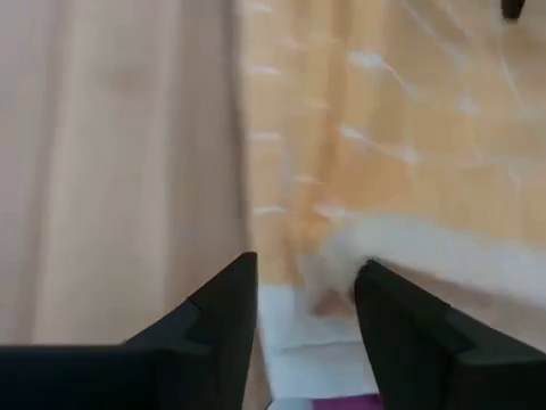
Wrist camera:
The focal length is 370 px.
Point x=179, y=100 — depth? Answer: 17.1cm.
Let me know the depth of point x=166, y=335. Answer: 6.0cm.
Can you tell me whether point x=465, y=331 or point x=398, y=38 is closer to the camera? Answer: Point x=465, y=331.
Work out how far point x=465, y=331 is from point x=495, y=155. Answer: 15.9cm.
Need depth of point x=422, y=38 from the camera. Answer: 20.1cm.
